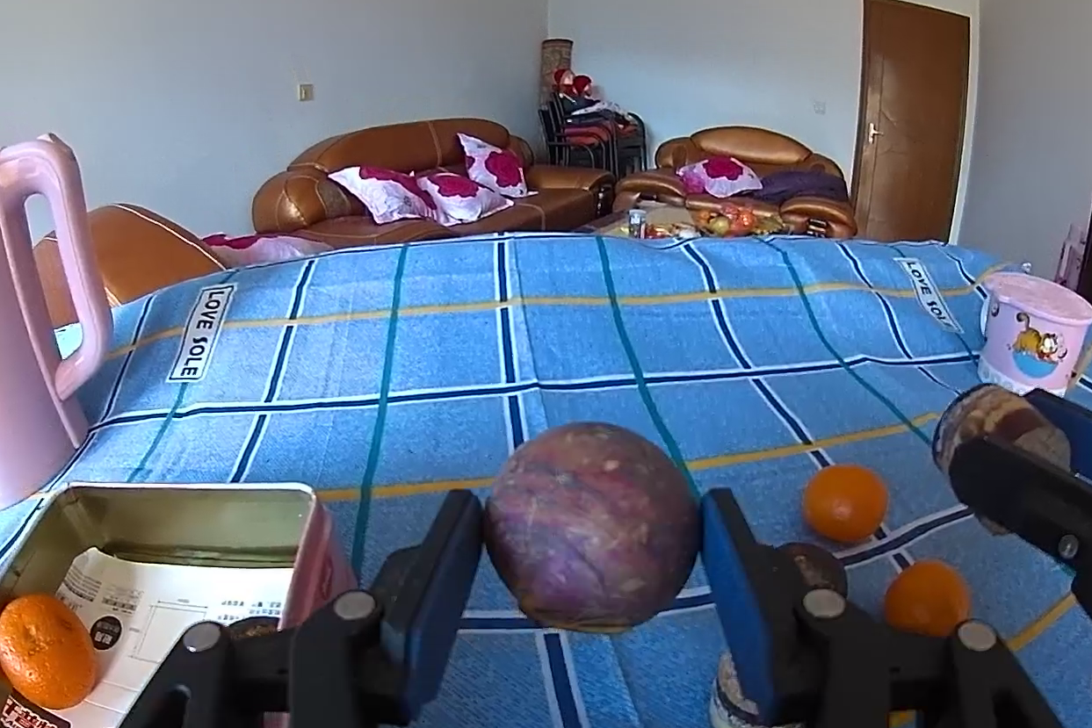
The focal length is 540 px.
[request] To bring the pink cartoon tub seen at (1036, 321) to the round purple passion fruit seen at (592, 531), should the robot move it toward the left or the right side of the image?
[reply] left
[request] So the gripper opens to 83 mm. Is the round purple passion fruit seen at (592, 531) narrow enough for it? True or false?
[reply] true
[request] If the round purple passion fruit seen at (592, 531) stays put, does the pink cartoon tub seen at (1036, 321) need a nudge closer to the camera or farther from the camera to meet it?
[reply] closer
[request] For the pink cartoon tub seen at (1036, 321) to reach the round purple passion fruit seen at (592, 531), which vertical direction in the image does it need to move?
[reply] down
